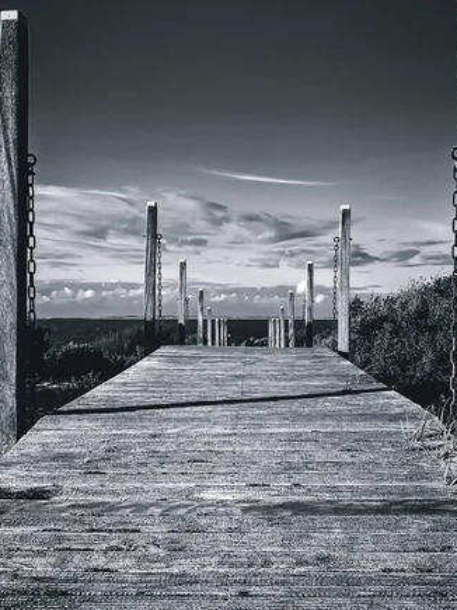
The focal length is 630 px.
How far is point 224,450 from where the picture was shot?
3677 mm

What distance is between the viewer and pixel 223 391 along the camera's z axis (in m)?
5.93

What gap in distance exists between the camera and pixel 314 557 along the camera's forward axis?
2242 millimetres

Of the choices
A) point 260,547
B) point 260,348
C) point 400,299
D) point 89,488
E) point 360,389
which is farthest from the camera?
point 400,299

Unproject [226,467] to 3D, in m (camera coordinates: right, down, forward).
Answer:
(-0.01, 0.85, 3.33)

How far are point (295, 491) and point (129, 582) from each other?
1.06m

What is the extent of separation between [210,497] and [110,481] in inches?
21.7

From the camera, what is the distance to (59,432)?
13.4 ft

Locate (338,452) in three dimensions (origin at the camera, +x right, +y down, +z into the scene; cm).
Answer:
(63, 84, 361)

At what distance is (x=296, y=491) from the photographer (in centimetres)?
293

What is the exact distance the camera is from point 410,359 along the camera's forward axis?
1254 cm

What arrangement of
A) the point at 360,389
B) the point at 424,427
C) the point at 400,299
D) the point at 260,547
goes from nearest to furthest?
the point at 260,547 < the point at 424,427 < the point at 360,389 < the point at 400,299

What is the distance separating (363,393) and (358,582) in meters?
3.72

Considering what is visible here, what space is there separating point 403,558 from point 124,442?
206 cm

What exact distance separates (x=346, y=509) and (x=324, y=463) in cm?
70

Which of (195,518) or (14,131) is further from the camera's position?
(14,131)

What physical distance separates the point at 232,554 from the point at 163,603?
0.40 meters

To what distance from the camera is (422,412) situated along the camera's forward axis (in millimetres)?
4561

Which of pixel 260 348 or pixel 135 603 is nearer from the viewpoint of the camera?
pixel 135 603

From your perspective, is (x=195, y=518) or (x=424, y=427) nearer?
(x=195, y=518)

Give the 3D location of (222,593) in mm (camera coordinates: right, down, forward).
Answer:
(-19, 905, 2003)

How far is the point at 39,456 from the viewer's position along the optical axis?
354cm

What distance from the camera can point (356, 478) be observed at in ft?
10.2
